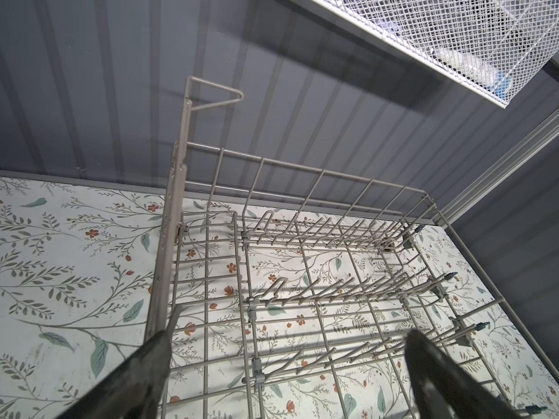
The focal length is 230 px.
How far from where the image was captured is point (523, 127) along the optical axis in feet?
1.87

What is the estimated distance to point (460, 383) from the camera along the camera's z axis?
0.07 metres

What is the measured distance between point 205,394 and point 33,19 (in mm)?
452

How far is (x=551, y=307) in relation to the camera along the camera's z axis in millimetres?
551

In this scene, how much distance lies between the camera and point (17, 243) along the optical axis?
12.66 inches

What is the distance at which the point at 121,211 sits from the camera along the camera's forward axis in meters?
0.40

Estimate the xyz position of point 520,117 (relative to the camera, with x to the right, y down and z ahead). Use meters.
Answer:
(0.578, -0.208, 0.543)

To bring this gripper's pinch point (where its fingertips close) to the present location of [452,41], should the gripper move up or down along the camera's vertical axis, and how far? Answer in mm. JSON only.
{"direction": "up", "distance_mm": 239}

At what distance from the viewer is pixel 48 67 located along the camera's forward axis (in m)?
0.32

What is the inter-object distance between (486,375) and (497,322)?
0.18 metres

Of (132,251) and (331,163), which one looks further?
(331,163)

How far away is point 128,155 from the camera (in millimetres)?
429

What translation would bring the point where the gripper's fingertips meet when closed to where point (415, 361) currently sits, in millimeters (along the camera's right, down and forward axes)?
(47, 3, -10)

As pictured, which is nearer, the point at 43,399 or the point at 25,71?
the point at 43,399

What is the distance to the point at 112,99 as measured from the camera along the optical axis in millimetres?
361

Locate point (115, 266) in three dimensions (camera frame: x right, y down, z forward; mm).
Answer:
(-234, 77, 345)

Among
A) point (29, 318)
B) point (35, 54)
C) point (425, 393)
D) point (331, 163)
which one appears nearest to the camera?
point (425, 393)

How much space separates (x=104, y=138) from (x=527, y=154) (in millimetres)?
975

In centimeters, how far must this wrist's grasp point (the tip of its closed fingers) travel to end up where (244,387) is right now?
22.9

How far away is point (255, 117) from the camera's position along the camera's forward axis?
421 millimetres

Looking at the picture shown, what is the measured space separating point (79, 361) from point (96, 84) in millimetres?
336

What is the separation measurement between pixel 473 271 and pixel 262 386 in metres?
0.70

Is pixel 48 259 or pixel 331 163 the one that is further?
pixel 331 163

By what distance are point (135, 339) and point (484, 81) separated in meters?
0.56

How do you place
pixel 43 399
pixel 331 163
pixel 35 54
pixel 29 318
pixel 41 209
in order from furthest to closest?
pixel 331 163 → pixel 41 209 → pixel 35 54 → pixel 29 318 → pixel 43 399

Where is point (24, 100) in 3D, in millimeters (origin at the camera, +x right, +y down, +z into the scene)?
(-356, -143, 340)

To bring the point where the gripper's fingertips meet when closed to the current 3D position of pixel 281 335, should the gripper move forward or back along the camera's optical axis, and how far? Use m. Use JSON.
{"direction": "forward", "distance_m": 0.268}
